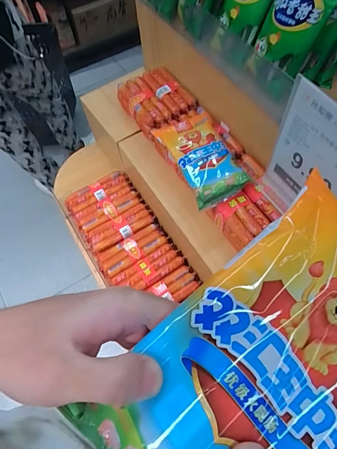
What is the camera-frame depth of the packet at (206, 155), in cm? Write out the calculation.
Edge pixels: (178, 122), (226, 198)
True size across the line of sight ≈ 17.5 cm
Apparent size = √((226 − 178)² + (198 − 122)²) = 90 px
Focal length ≈ 320 px
Depth = focal length × true size / apparent size = 320 × 17.5 / 90 = 62.2 cm
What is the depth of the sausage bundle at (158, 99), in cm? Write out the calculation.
Edge pixels: (130, 116), (179, 83)
True size across the line of sight ≈ 14.3 cm
Apparent size = √((179 − 130)² + (116 − 83)²) = 59 px
Depth = focal length × true size / apparent size = 320 × 14.3 / 59 = 77.6 cm
